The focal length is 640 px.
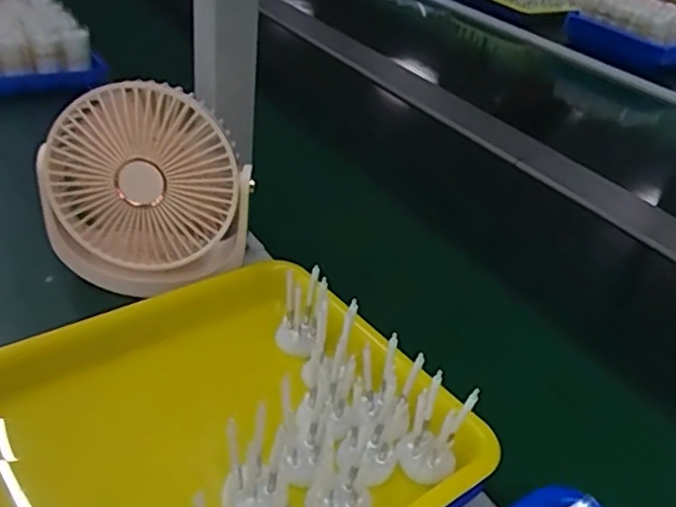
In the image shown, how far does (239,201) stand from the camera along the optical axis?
51.7cm

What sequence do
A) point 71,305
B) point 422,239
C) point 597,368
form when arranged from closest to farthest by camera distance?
point 71,305 < point 422,239 < point 597,368

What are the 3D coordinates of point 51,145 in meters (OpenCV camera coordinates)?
(-0.217, -0.081, 0.485)

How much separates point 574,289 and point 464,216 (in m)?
0.242

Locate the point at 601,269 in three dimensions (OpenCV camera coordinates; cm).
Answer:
(41.3, 2.6, 100.8)

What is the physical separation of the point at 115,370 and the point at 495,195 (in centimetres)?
61.5

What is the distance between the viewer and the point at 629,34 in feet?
4.175

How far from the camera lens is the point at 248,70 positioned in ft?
1.842

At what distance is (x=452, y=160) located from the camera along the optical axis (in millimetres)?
858

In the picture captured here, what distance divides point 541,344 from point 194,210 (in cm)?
72.4

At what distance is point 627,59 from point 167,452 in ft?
3.918

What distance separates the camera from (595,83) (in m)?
1.337

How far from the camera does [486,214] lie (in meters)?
0.924

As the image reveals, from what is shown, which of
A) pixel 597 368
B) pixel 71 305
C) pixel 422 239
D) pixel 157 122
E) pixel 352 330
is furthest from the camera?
pixel 597 368

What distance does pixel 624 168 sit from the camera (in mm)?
1422

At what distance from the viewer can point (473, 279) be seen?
3.196ft

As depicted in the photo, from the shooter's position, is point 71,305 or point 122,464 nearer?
point 122,464

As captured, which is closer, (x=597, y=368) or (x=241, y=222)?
(x=241, y=222)

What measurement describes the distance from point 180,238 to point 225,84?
138 millimetres

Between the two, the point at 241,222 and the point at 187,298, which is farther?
the point at 241,222

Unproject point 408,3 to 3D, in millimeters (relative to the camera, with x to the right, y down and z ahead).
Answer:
(201, -710, 1823)

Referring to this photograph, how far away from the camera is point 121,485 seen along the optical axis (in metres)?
0.503

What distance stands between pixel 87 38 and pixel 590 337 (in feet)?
2.896
